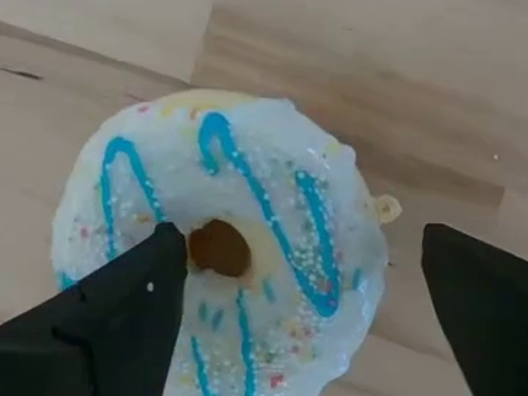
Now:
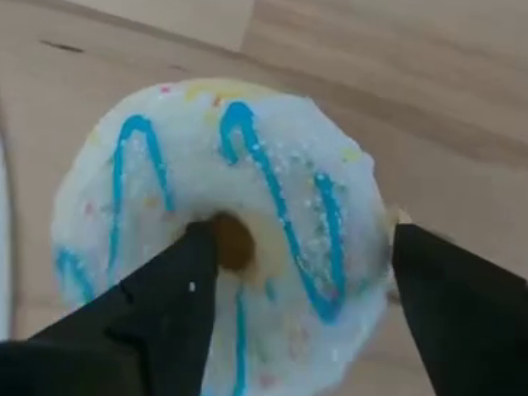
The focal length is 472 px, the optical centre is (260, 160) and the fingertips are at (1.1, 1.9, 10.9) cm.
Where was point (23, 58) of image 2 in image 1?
out of view
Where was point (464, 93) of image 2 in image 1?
[410, 127]
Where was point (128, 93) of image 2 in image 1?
[106, 117]
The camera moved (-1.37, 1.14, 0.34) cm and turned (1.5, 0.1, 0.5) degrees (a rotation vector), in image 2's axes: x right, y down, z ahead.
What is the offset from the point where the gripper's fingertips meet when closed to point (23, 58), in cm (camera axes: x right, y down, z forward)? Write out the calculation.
Same point in image 1: out of view, so can't triangulate
Depth by eye: about 13.4 cm
Right of the camera = (x - centre x) * depth / focal length = (23 - 260) * 13.4 / 472 = -6.7 cm
Down from the camera = (y - centre y) * depth / focal length = (58 - 160) * 13.4 / 472 = -2.9 cm
From the fingertips = (right, down, depth) - fingertips = (-6.7, -2.9, 13.4) - (1.1, 1.9, 10.9) = (-7.8, -4.8, 2.5) cm
Between the fingers? no
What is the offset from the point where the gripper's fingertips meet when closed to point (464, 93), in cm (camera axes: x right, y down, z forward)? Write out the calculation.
Same point in image 1: (410, 127)
Lens distortion: small
Without the rotation = (410, 127) rotated by (-1.5, -0.1, -0.5) degrees = (409, 138)
Parallax in x = 409 - 464 = -55 px
Pixels from centre = 409 - 260 = 149 px
Depth = (focal length * move right - pixels from centre * move ahead) / parallax = (472 * (-1.37) - 149 * 0.34) / (-55) = (-646.64 - 50.66) / (-55) = -697.3 / (-55) = 12.7 cm
Right of the camera = (x - centre x) * depth / focal length = (464 - 260) * 12.7 / 472 = 5.5 cm
Down from the camera = (y - centre y) * depth / focal length = (93 - 160) * 12.7 / 472 = -1.8 cm
From the fingertips = (right, down, depth) - fingertips = (5.5, -1.8, 12.7) - (1.1, 1.9, 10.9) = (4.4, -3.7, 1.8) cm
Between the fingers? no
